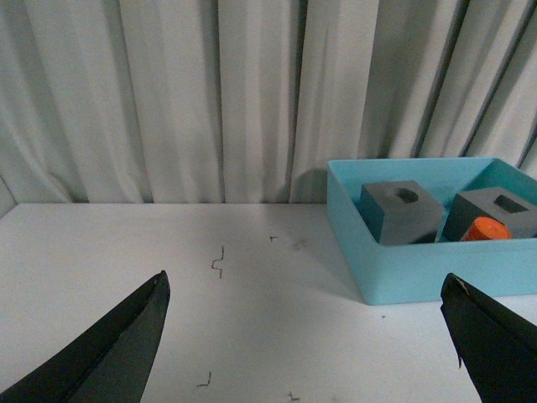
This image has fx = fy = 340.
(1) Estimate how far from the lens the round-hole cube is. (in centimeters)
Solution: 46.7cm.
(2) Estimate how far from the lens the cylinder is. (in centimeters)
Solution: 43.8cm.
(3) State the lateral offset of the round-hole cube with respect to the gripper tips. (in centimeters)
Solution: Right 18.0cm.
